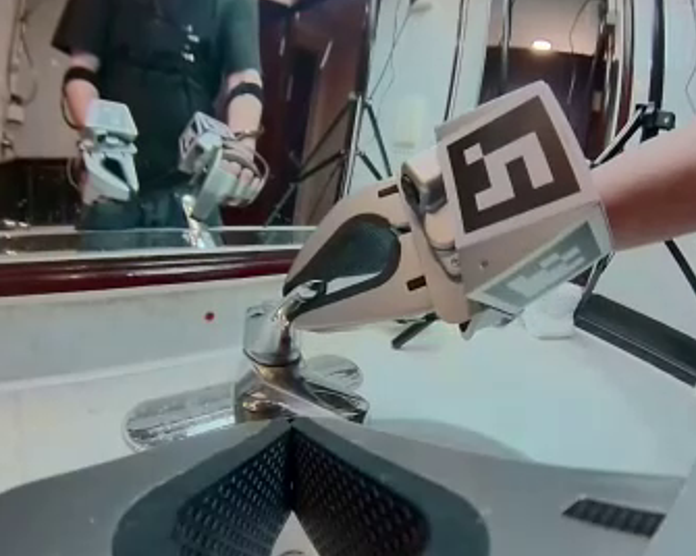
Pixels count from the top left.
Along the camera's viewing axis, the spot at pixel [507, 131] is 13 cm out.
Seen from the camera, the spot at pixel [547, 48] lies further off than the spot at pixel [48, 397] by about 49 cm.
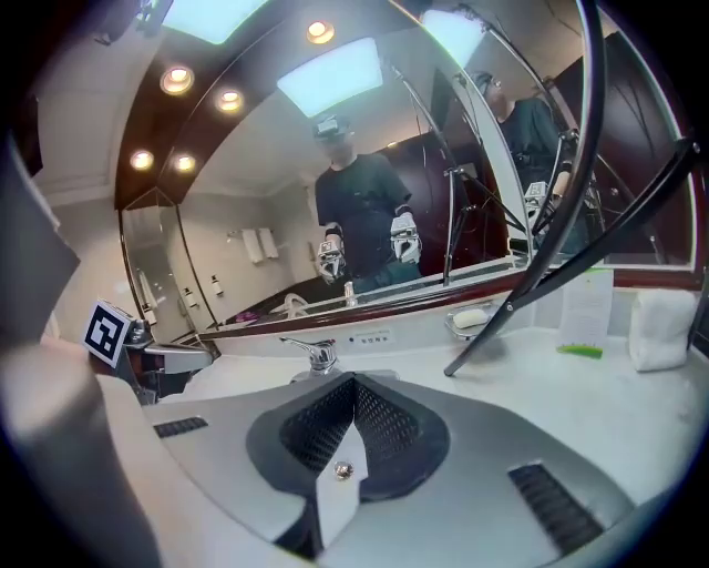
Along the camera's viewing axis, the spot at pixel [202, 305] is 107 cm out.
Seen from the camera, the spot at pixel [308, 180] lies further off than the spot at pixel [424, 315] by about 140 cm.
